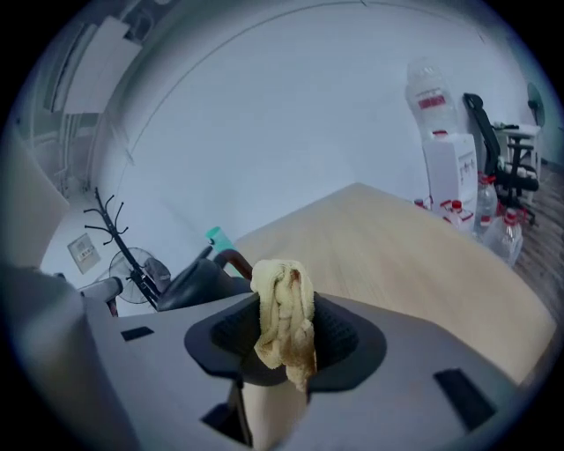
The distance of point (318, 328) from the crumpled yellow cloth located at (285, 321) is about 2.8 centimeters.
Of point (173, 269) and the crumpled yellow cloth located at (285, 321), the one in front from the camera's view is the crumpled yellow cloth located at (285, 321).
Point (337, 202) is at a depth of 69.3 centimeters.
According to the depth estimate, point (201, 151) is 85.7 centimeters from the camera.
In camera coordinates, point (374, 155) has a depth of 72.3 centimeters.
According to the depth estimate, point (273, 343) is 9.6 centimeters from the camera.
